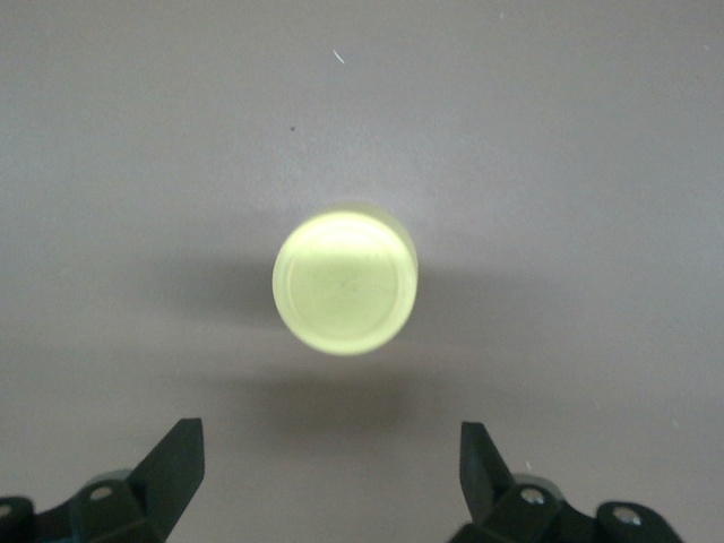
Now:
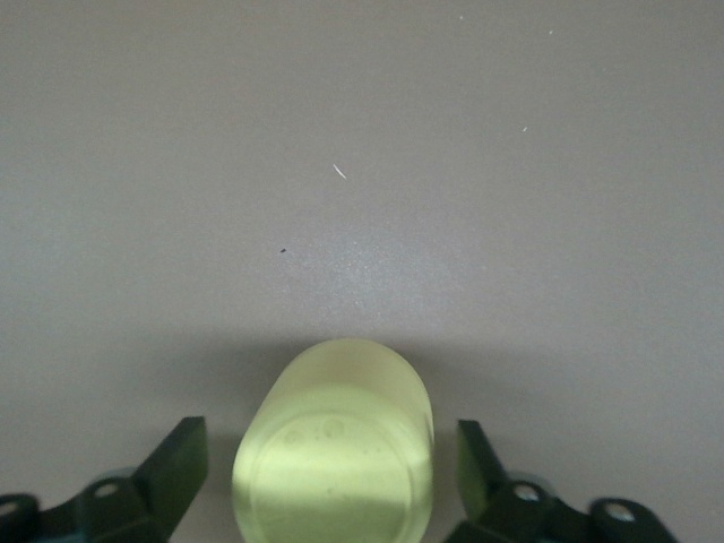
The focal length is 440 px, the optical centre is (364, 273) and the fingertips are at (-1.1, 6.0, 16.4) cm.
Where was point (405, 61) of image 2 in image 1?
out of view
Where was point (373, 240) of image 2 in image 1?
[370, 119]
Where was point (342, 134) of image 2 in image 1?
[340, 21]
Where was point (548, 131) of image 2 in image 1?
[522, 17]
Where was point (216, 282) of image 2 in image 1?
[237, 157]
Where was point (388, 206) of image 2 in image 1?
[382, 88]
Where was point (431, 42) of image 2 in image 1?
out of view
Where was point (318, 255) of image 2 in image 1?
[322, 132]
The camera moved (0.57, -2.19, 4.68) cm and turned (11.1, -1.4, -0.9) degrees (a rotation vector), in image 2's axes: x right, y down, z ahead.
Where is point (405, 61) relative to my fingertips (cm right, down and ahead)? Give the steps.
Same point in image 1: out of view, so can't triangulate
Depth by eye ~ 21.8 cm
Right of the camera = (x - centre x) * depth / focal length = (405 - 364) * 21.8 / 440 = 2.0 cm
Down from the camera = (y - centre y) * depth / focal length = (61 - 273) * 21.8 / 440 = -10.5 cm
From the fingertips = (right, down, depth) - fingertips = (2.0, -10.5, 21.8) - (-1.1, 6.0, 16.4) = (3.1, -16.5, 5.4) cm
Between the fingers? no
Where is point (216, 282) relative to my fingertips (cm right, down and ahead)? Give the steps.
Same point in image 1: (237, 157)
Lens distortion: small
Without the rotation = (237, 157) rotated by (-11.1, 1.4, 0.9) degrees = (253, 243)
Disparity in y = 243 - 282 = -39 px
Pixels from centre = 243 - 273 = -30 px
Depth = (focal length * move down - pixels from centre * move ahead) / disparity = (440 * (-2.19) - (-30) * 4.68) / (-39) = (-963.6 - (-140.4)) / (-39) = -823.2 / (-39) = 21.1 cm
Right of the camera = (x - centre x) * depth / focal length = (216 - 364) * 21.1 / 440 = -7.1 cm
Down from the camera = (y - centre y) * depth / focal length = (282 - 273) * 21.1 / 440 = 0.4 cm
From the fingertips = (right, down, depth) - fingertips = (-7.1, 0.4, 21.1) - (-1.1, 6.0, 16.4) = (-6.0, -5.6, 4.7) cm
Between the fingers? no
